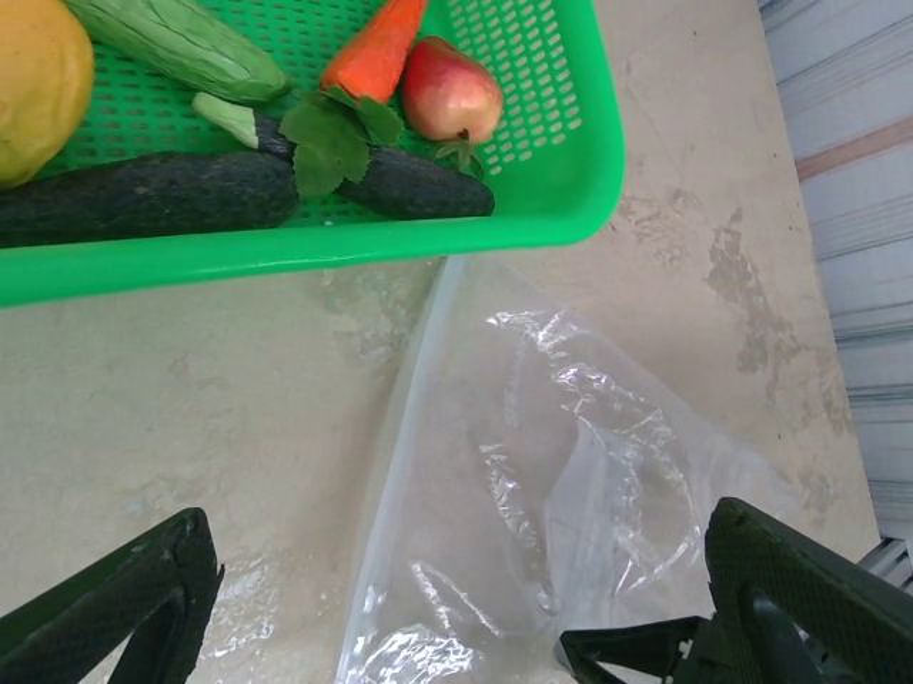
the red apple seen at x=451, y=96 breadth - 6.1 cm
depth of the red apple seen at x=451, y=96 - 31.2 cm
